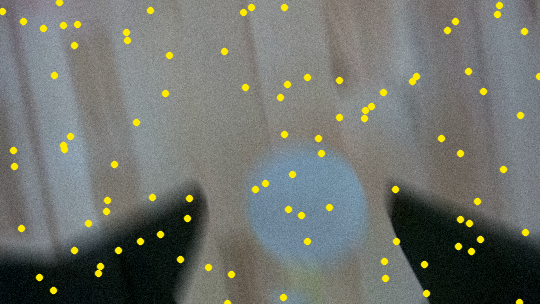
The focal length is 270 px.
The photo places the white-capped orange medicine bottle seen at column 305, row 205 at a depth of 10.2 centimeters.
